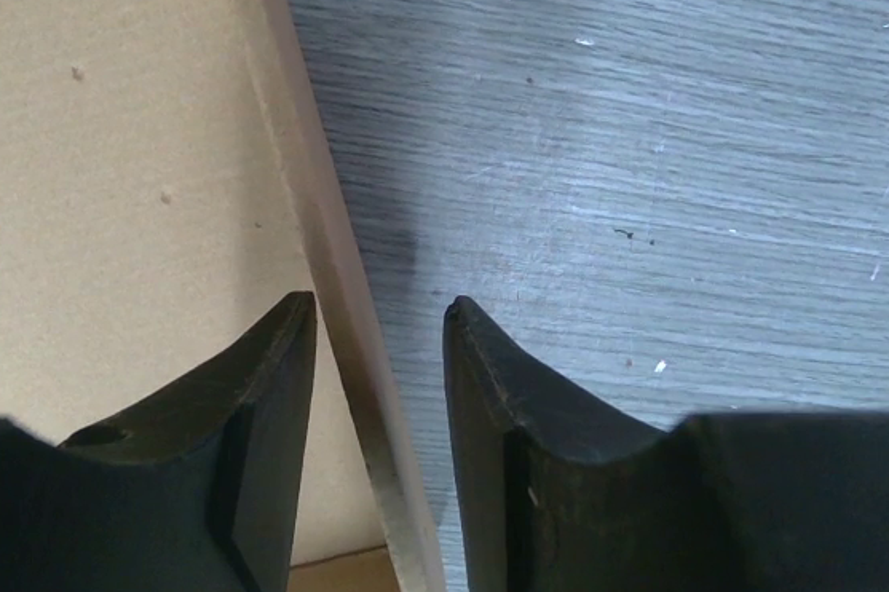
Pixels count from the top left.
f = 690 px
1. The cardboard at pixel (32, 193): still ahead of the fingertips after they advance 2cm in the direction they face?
Yes
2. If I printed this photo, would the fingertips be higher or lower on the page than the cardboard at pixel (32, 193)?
Lower
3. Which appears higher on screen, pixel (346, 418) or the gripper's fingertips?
The gripper's fingertips
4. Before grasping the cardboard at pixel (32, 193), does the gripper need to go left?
Yes
